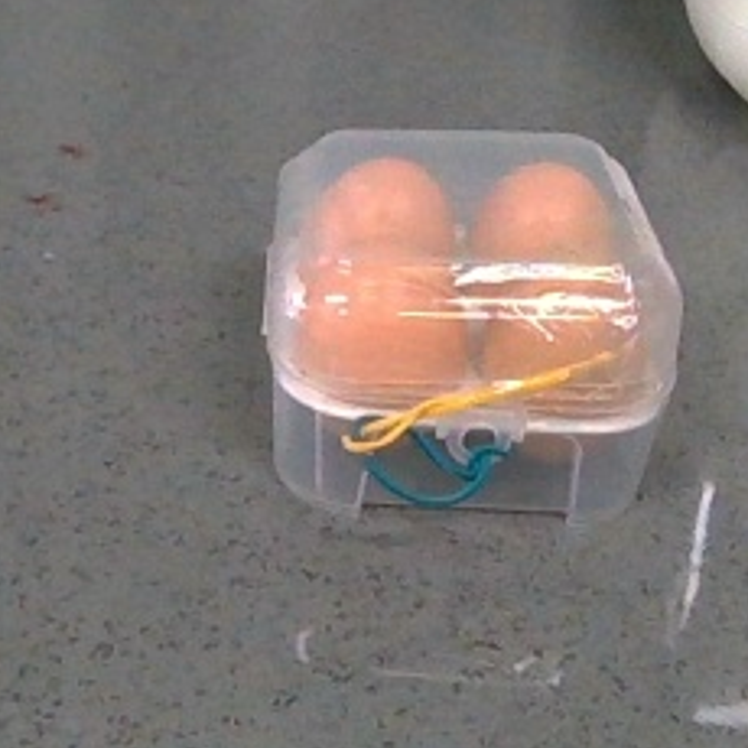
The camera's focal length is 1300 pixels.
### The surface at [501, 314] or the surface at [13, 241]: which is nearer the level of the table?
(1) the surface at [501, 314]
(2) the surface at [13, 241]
2

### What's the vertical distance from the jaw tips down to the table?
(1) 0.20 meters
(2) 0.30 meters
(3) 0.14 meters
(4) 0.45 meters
3

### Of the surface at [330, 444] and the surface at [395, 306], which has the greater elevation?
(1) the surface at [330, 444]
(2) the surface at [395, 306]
2

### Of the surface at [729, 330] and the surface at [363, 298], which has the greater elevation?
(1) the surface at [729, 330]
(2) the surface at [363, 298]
2

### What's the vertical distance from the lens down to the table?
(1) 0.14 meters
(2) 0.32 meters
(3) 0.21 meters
3

